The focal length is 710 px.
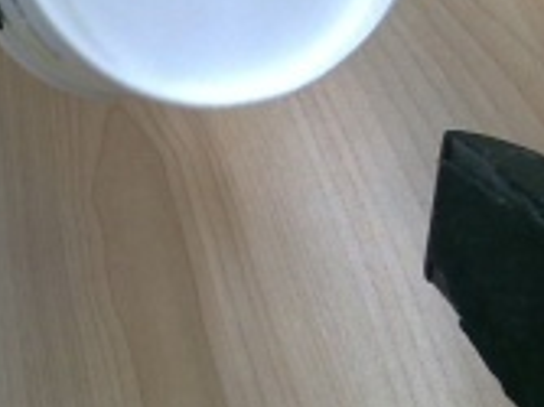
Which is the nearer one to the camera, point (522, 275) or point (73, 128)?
point (522, 275)

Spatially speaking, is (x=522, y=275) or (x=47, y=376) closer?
(x=522, y=275)

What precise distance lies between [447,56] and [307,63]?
0.426ft

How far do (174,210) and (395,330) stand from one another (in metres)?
0.065

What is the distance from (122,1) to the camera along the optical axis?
0.322 ft

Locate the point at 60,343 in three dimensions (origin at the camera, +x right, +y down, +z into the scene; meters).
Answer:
(-0.055, 0.037, 0.181)

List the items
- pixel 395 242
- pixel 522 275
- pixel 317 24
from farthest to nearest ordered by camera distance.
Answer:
pixel 395 242 → pixel 317 24 → pixel 522 275

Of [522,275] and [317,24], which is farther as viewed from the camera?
[317,24]

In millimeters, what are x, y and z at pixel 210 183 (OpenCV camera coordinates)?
(-18, -6, 203)

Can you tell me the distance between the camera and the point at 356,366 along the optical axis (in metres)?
0.184

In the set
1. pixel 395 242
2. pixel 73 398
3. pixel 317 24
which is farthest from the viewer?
pixel 395 242

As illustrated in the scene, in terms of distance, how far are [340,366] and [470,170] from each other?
0.100m

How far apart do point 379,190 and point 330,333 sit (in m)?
0.043

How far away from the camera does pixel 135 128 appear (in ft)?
0.689

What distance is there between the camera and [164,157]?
20.6 centimetres

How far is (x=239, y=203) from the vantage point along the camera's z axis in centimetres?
20.1

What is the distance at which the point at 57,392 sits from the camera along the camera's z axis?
0.176 m

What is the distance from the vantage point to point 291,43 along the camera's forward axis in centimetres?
10.6

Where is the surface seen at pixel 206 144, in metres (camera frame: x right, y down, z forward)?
(-0.019, -0.017, 0.208)

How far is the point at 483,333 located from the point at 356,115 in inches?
4.98

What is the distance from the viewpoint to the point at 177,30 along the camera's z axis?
0.331 ft

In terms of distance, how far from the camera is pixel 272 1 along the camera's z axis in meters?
0.104

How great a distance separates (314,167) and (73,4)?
0.389ft
